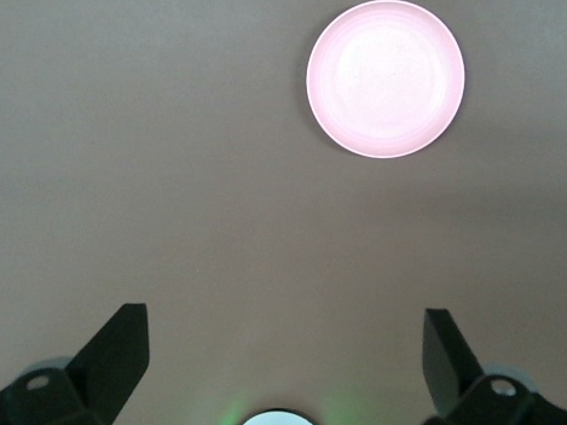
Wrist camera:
How wide is the pink plate, so I know how far to open the claw (inches)? Leave out the unit.
7.7

